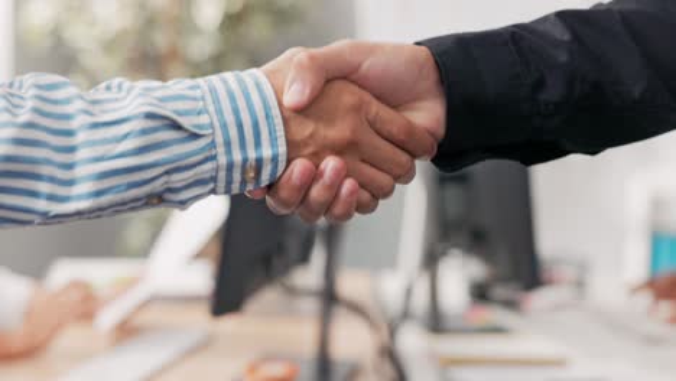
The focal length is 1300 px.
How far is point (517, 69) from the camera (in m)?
1.04
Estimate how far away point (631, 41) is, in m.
1.04
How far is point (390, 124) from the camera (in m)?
1.07
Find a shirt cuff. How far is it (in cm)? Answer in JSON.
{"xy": [244, 130], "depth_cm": 99.8}
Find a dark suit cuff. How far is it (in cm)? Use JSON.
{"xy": [481, 98], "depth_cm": 104.2}
